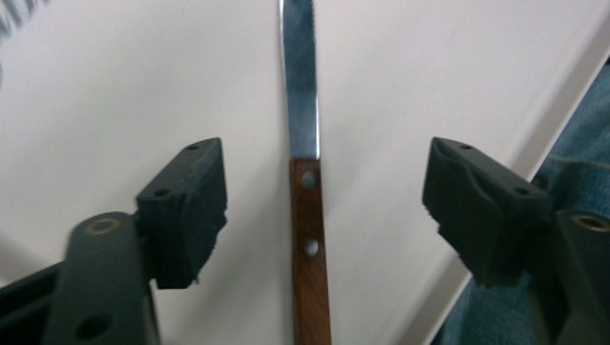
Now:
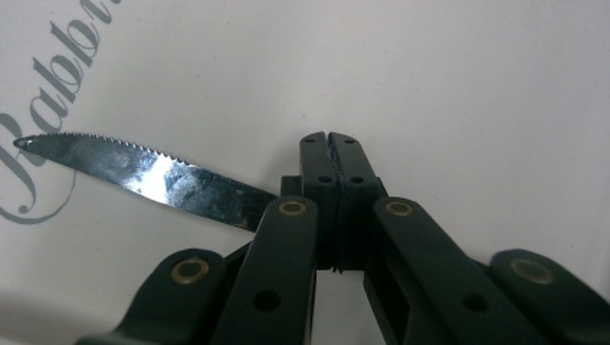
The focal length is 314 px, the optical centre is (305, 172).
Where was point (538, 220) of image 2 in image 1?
[377, 257]
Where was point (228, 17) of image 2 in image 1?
[184, 14]
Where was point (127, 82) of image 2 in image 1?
[77, 34]
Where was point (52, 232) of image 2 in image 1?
out of view
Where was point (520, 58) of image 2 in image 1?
[405, 130]
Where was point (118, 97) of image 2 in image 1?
[64, 43]
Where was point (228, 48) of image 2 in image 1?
[175, 38]
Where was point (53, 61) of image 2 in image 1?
out of view
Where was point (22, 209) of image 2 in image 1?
out of view
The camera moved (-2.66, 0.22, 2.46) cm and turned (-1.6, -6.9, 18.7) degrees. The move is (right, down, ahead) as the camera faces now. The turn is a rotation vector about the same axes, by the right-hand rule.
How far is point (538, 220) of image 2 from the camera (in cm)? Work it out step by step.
In image 1: (377, 257)
Lens distortion: small
Without the rotation = (377, 257) rotated by (1.6, 6.9, -18.7) degrees = (440, 216)
Shift in x = 440 - 538 = -98 px
Pixels from centre = 440 - 305 = 135 px
Depth = (focal length * move right - pixels from centre * move ahead) / shift = (314 * (-2.66) - 135 * 2.46) / (-98) = (-835.24 - 332.1) / (-98) = -1167.34 / (-98) = 11.9 cm
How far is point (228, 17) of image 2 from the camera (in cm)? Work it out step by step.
In image 1: (184, 14)
Lens distortion: small
Without the rotation = (184, 14) rotated by (1.6, 6.9, -18.7) degrees = (181, 51)
Shift in x = 181 - 228 = -47 px
Pixels from centre = 181 - 305 = -124 px
Depth = (focal length * move right - pixels from centre * move ahead) / shift = (314 * (-2.66) - (-124) * 2.46) / (-47) = (-835.24 - (-305.04)) / (-47) = -530.2 / (-47) = 11.3 cm
